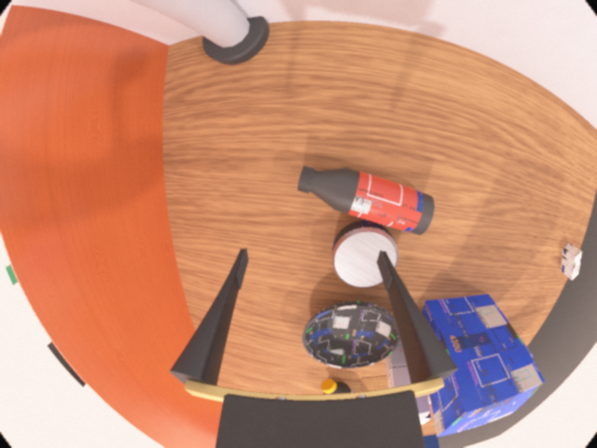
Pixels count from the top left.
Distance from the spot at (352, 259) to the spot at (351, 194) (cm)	8 cm
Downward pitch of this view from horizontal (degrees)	67°
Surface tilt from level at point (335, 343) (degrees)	32°
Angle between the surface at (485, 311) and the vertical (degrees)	0°
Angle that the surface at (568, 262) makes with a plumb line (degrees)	0°
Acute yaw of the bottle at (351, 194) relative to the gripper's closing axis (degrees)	12°
